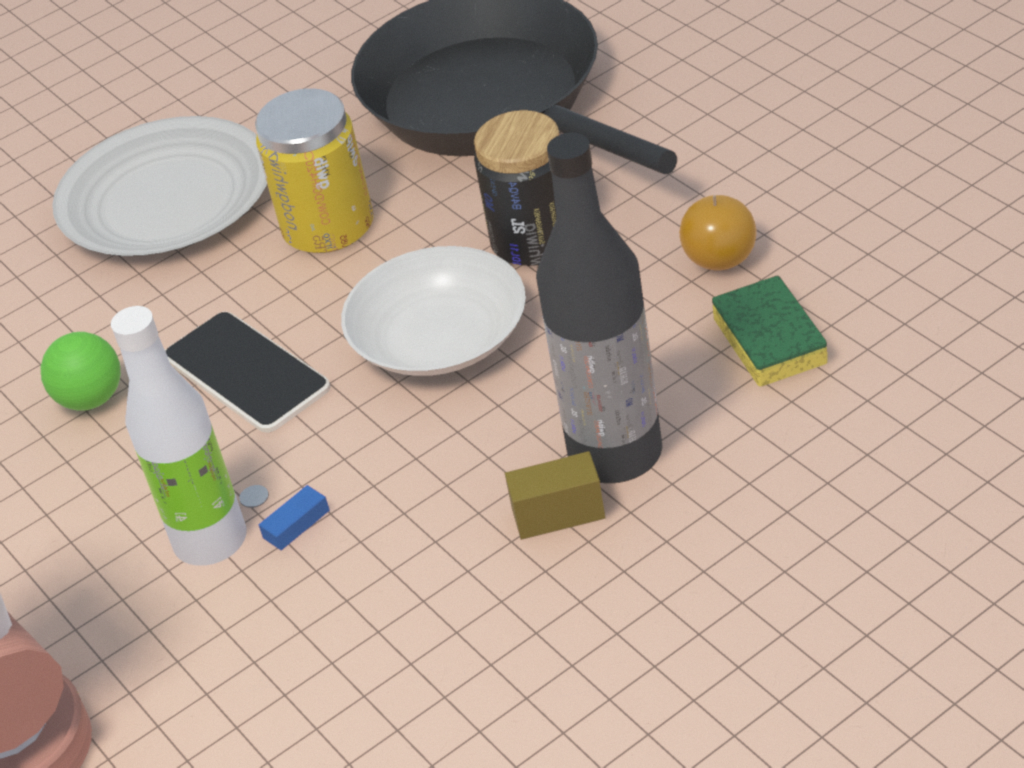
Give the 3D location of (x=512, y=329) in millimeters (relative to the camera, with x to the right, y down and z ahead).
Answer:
(0, -45, 1711)

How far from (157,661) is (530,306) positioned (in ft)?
1.497

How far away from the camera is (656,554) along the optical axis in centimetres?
155.6

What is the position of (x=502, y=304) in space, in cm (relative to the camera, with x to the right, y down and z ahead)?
(-0.8, -6.8, 176.8)

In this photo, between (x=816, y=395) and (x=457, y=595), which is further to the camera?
(x=816, y=395)

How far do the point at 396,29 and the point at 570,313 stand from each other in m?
0.655

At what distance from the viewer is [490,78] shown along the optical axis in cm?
203.1

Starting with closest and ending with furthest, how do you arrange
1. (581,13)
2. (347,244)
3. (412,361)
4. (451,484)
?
(451,484)
(412,361)
(347,244)
(581,13)

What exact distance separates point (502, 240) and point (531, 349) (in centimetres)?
11.7

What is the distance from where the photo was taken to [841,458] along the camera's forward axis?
5.252 ft

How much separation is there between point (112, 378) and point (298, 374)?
155 millimetres

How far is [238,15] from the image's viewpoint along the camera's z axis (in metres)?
2.187

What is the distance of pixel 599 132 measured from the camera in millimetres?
1852

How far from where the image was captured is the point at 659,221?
1.841 metres

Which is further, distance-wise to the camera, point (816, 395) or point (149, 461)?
point (816, 395)

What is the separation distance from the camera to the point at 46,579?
1.628 meters

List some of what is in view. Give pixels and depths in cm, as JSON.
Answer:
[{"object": "pan", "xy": [486, 74], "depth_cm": 203.7}]

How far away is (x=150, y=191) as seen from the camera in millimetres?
1975
